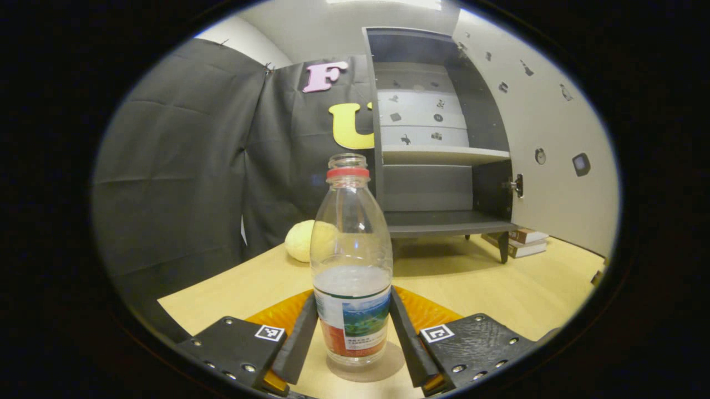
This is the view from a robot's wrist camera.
depth check: the spot at pixel x=469, y=244 vs the spot at pixel x=467, y=233, which is farther
Tell me briefly. -> The spot at pixel x=469, y=244.
What's the z-distance of the spot at pixel x=269, y=276 from the camera in centimeters? Tell me briefly. -> Estimated at 40.2 cm.
Not the pixel distance, the real one: how far is the spot at pixel x=260, y=91 from the spot at pixel x=467, y=233 in centimeters? Answer in a sentence. -> My estimate is 144.0 cm.
I need to know which of the spot at pixel x=487, y=212 and the spot at pixel x=260, y=91 is farther from the camera. Answer in a sentence. -> The spot at pixel x=260, y=91 lies farther out.
Say which is more distant from the camera: the spot at pixel x=209, y=141 or the spot at pixel x=265, y=250. Tell me briefly. -> Probably the spot at pixel x=265, y=250.
